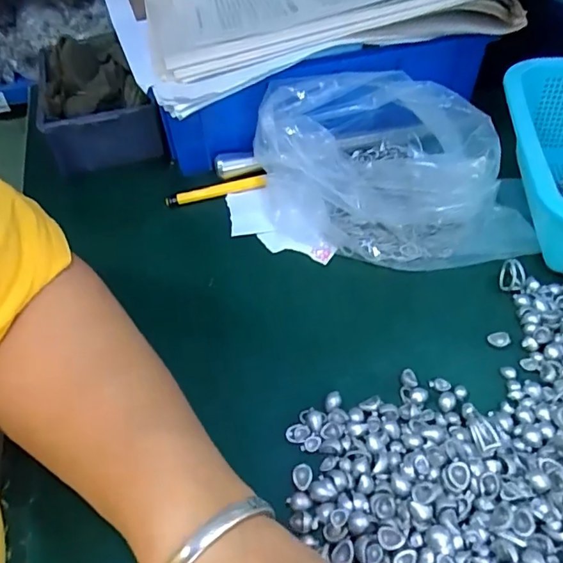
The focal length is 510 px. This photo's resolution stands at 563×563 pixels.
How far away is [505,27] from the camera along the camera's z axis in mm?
389

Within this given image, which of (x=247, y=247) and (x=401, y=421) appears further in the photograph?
(x=247, y=247)

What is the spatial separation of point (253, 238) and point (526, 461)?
0.769 feet

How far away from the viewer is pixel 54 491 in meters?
0.270

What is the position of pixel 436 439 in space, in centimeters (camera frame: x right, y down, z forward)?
(8.2, 8.4, 27.0)

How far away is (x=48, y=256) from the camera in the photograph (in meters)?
0.253

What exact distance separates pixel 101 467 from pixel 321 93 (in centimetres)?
30.6

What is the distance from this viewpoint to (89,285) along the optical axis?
0.876 feet

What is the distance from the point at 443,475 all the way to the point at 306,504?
7.1 centimetres

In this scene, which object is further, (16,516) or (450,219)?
(450,219)

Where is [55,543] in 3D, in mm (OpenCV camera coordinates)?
(-113, 131, 254)

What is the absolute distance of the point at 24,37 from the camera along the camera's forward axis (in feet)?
7.601

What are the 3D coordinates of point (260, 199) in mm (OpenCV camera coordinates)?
(-17, -66, 414)

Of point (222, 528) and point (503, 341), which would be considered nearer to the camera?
point (222, 528)

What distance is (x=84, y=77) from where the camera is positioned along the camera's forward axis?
1.591 ft

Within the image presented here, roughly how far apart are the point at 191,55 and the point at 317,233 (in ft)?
0.506

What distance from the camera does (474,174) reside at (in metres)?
0.362

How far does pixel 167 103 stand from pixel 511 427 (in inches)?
11.71

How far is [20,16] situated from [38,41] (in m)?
0.126

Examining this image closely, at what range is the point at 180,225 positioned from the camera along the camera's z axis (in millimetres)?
409

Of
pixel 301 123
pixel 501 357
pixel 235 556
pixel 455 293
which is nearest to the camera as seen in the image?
pixel 235 556

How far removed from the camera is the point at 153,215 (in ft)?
1.355

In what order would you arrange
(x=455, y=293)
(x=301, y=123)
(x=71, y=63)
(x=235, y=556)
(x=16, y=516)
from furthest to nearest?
(x=71, y=63) → (x=301, y=123) → (x=455, y=293) → (x=16, y=516) → (x=235, y=556)
